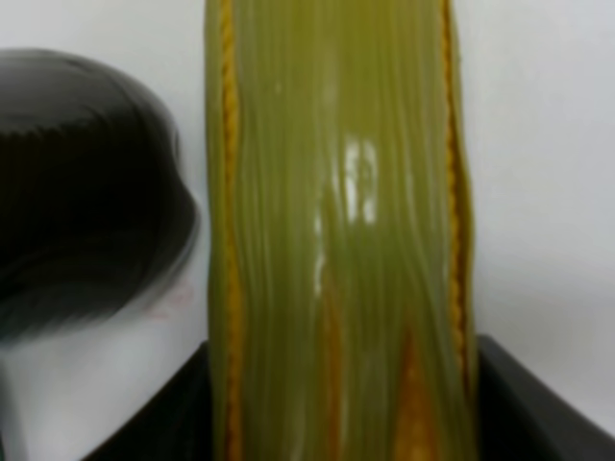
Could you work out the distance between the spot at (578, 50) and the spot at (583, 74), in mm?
5 mm.

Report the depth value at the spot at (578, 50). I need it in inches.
4.8 in.

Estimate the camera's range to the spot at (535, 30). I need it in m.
0.123 m.

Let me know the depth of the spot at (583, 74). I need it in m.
0.122 m.

